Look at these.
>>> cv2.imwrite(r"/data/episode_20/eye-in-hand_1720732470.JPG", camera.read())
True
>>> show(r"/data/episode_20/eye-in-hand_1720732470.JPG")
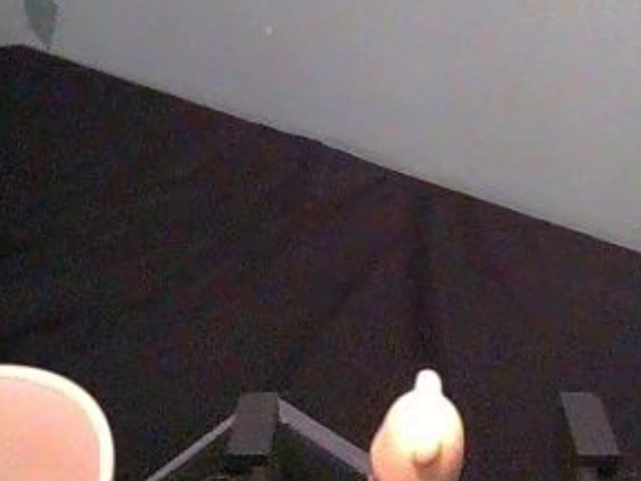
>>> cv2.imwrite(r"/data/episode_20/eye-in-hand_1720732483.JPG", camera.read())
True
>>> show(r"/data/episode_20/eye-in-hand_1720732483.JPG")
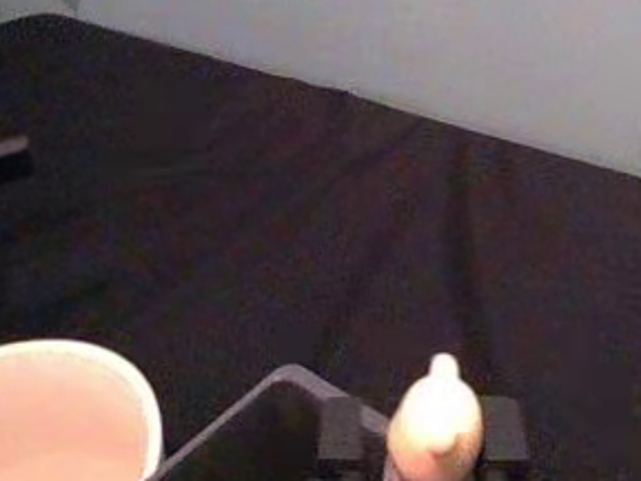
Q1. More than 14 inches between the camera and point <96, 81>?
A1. Yes

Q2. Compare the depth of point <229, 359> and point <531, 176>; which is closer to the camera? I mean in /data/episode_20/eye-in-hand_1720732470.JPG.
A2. Point <229, 359>

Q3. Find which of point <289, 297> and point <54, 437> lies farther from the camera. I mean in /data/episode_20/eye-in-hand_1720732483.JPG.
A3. Point <289, 297>

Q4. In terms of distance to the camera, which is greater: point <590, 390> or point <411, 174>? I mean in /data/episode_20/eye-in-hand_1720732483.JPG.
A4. Point <411, 174>

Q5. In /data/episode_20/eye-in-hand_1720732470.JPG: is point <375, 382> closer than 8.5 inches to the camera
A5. No

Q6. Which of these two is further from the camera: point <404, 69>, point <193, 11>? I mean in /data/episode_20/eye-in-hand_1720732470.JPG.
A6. Point <193, 11>

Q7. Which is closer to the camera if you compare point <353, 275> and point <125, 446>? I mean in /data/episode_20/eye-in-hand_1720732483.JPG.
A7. Point <125, 446>

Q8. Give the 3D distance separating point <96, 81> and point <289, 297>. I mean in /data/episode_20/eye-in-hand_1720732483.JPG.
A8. Around 14.3 inches

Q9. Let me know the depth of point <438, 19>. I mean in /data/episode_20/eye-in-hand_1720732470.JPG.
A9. Around 19.3 inches

